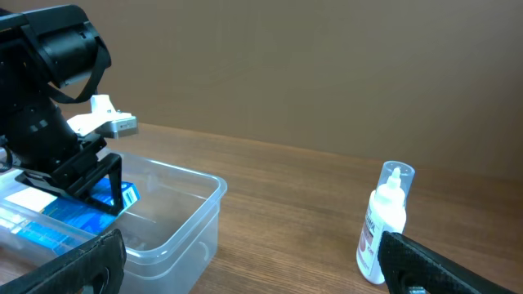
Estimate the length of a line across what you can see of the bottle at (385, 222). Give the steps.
Real span ≈ 4.0 cm
Edge pixels: (365, 217), (403, 227)
Span in pixels = √((403 − 365)² + (227 − 217)²) = 39 px
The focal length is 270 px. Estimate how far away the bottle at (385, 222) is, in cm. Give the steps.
Distance = focal length × real span ÷ span in pixels = 270 × 4.0 ÷ 39 = 27.7 cm
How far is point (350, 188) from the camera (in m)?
0.49
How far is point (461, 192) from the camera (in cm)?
48.9
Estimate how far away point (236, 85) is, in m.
0.63
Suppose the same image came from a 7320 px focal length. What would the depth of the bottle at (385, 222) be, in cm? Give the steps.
Distance = focal length × real span ÷ span in pixels = 7320 × 4.0 ÷ 39 = 750.8 cm
